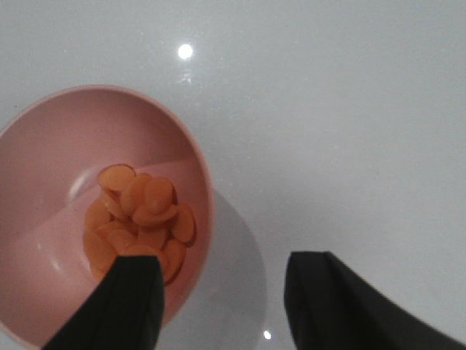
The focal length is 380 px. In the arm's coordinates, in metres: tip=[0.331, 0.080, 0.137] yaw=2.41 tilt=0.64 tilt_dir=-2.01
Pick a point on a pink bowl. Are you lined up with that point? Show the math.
Pink bowl: at (32, 191)
Going straight down, the gripper lands at: (265, 279)
Offset right in the image: about -0.125 m
Offset up in the image: about 0.051 m
Image right, in the arm's axes = (cos(yaw), sin(yaw)) = (cos(2.41), sin(2.41)) = (-0.744, 0.668)
Image up, in the arm's axes = (-sin(yaw), cos(yaw)) = (-0.668, -0.744)
Move = offset right * image right + offset up * image up = -0.125 * (-0.744, 0.668) + 0.051 * (-0.668, -0.744) = (0.059, -0.121) m
Target = tip + move = (0.331, 0.080) + (0.059, -0.121) = (0.390, -0.041) m
Length of the move = sqrt(0.059^2 + (-0.121)^2) = 0.135 m
Lined up (within 0.02 m)? 0.135 >= 0.02, so no
